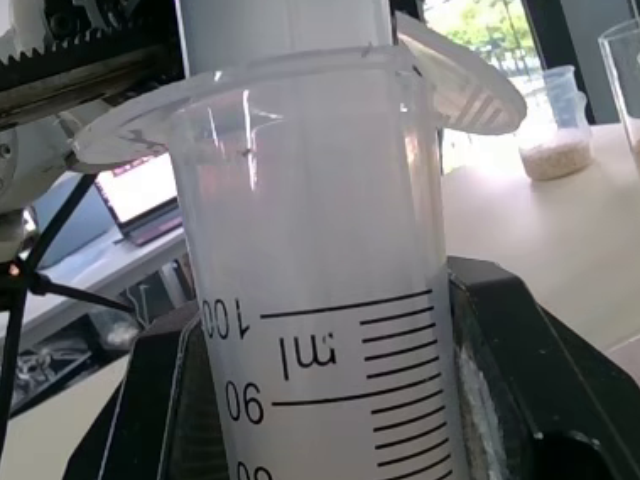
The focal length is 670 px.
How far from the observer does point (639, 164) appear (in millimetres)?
546

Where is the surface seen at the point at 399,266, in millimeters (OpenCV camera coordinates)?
(9, 3, 79)

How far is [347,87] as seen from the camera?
0.08m

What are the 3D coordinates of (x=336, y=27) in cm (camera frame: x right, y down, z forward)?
(0.2, -2.6, 8.3)

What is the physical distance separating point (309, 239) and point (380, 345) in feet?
0.05

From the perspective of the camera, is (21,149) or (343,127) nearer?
(343,127)

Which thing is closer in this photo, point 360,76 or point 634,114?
point 360,76

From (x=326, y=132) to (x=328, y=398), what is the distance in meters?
0.03

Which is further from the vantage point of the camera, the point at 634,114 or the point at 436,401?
the point at 634,114

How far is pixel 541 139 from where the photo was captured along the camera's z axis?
2.128ft

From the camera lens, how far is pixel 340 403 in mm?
76

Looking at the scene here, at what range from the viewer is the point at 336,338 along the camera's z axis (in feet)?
0.25

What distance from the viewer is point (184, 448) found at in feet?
0.21

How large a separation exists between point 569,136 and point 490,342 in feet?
2.01

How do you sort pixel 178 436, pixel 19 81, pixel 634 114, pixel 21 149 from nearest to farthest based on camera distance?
1. pixel 178 436
2. pixel 19 81
3. pixel 21 149
4. pixel 634 114

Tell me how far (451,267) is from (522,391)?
0.03 metres

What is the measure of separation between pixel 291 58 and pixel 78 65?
0.04 m

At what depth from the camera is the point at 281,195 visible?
7.7cm

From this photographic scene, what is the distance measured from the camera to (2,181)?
228mm

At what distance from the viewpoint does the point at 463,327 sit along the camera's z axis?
0.08 metres

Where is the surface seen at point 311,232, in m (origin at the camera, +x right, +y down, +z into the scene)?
(-0.001, -0.001, 0.076)

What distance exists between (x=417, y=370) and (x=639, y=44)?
520mm

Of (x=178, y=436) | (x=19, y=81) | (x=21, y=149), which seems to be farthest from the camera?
(x=21, y=149)
